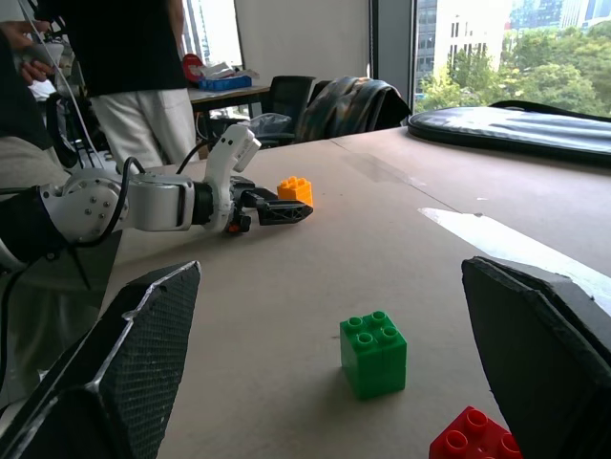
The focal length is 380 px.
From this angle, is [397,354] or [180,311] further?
[397,354]

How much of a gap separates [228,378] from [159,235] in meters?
0.261

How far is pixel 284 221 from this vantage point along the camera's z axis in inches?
17.33

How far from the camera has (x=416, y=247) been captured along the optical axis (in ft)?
1.229

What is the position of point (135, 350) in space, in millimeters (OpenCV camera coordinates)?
(-29, 21, 66)

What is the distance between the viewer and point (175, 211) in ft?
1.255

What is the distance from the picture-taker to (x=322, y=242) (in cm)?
40.4

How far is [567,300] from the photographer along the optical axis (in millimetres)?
68

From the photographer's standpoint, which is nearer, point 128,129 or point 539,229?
point 539,229

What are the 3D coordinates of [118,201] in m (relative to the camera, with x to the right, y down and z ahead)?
(-0.168, -0.028, 0.351)

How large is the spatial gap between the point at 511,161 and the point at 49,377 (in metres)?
0.625

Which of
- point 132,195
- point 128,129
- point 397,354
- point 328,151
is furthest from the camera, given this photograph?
point 128,129

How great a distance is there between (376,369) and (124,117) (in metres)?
1.172

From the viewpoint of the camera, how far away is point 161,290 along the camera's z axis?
79mm

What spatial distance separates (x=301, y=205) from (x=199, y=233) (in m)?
0.128

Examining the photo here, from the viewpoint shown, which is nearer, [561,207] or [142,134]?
[561,207]

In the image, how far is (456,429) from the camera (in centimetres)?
16.7

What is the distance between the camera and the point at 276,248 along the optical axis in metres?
0.404

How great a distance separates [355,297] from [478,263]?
0.739ft

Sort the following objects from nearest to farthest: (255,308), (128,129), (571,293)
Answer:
(571,293) → (255,308) → (128,129)

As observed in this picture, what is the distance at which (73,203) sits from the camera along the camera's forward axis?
1.138ft

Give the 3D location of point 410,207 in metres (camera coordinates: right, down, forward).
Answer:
(0.133, -0.028, 0.454)

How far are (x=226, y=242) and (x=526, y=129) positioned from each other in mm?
522
